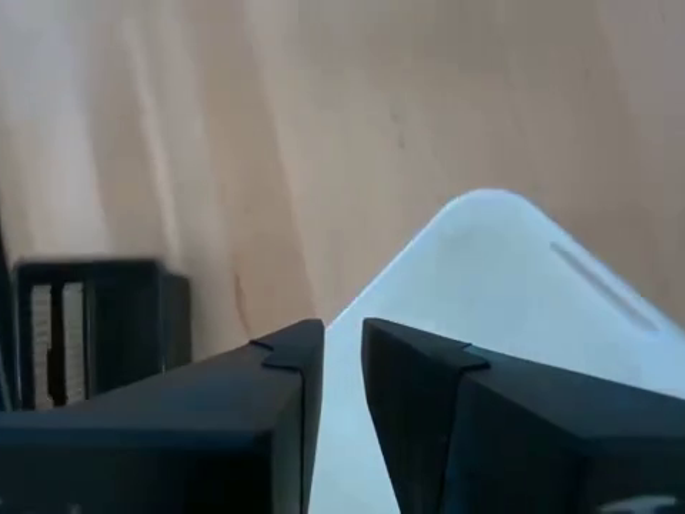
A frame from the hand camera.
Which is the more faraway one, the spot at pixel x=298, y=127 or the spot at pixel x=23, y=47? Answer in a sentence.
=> For the spot at pixel x=298, y=127 versus the spot at pixel x=23, y=47, the deeper object is the spot at pixel x=23, y=47.
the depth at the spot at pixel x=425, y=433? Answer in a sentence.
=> Seen from the camera, the spot at pixel x=425, y=433 lies at a depth of 71 mm.
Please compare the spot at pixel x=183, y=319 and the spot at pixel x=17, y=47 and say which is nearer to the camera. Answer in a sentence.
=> Weighing the spot at pixel x=183, y=319 against the spot at pixel x=17, y=47 for camera distance, the nearer is the spot at pixel x=183, y=319.
